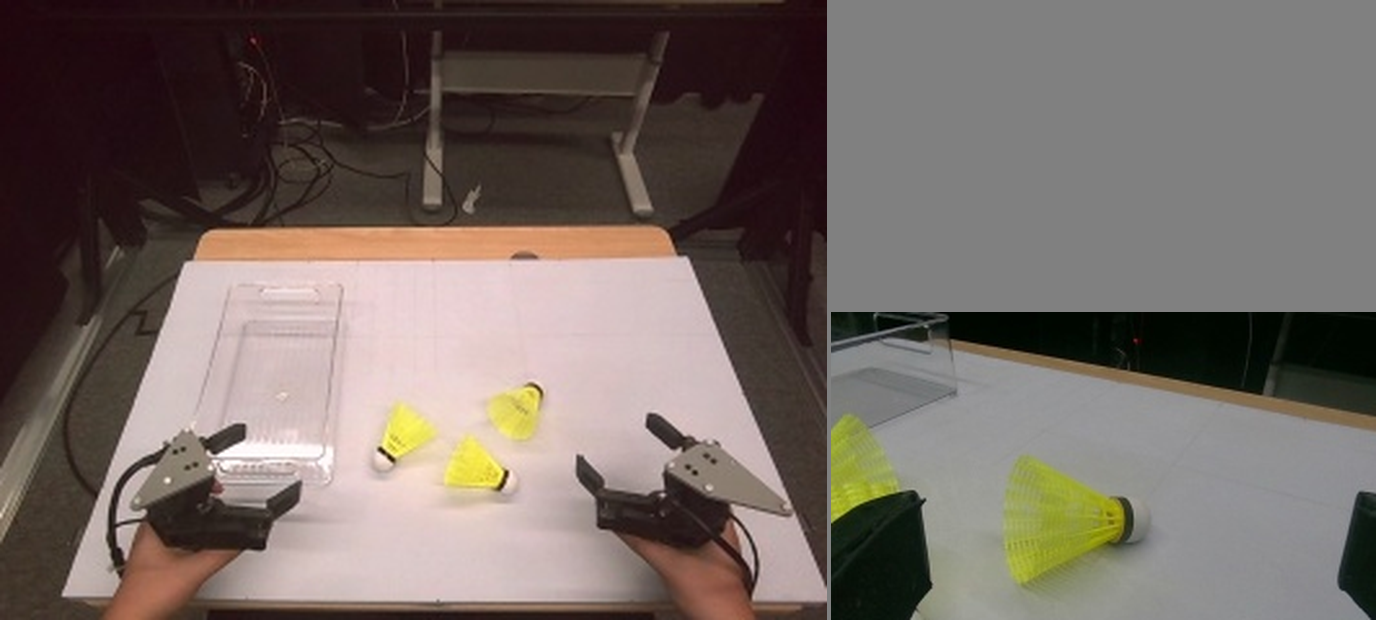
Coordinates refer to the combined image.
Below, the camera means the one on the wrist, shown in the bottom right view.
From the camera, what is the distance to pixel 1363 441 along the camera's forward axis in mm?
373

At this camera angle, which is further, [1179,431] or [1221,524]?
[1179,431]

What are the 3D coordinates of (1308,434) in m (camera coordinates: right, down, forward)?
(0.182, -0.027, 0.377)

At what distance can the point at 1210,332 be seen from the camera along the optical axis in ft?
4.61

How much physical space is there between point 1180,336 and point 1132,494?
127.9 centimetres

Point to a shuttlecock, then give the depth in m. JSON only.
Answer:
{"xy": [1062, 520], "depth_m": 0.210}

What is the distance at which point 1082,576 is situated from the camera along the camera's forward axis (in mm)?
220

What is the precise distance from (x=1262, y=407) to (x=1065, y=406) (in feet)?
0.65

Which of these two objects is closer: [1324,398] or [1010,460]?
[1010,460]

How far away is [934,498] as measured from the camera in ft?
0.91

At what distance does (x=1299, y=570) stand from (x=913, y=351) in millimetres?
352

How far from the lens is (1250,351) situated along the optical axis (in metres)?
1.37

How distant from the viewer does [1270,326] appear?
1309 mm

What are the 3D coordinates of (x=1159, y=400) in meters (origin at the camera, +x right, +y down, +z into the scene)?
(0.057, -0.067, 0.438)

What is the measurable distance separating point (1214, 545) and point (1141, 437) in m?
0.14

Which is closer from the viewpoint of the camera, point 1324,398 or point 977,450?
point 977,450

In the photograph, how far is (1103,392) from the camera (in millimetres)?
452

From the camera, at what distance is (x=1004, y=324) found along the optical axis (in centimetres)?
136.8
